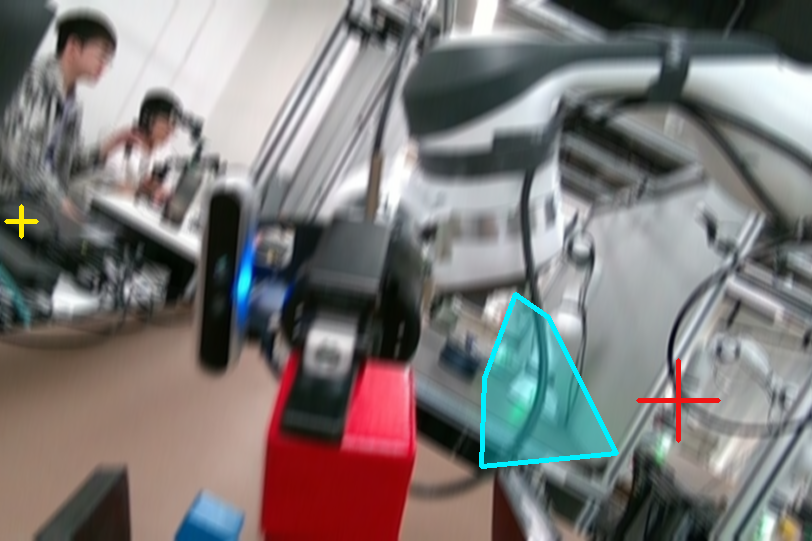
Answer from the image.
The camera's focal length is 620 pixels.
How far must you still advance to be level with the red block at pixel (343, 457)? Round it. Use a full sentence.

The axial distance from the jaws to the red block at pixel (343, 457) is 7 centimeters.

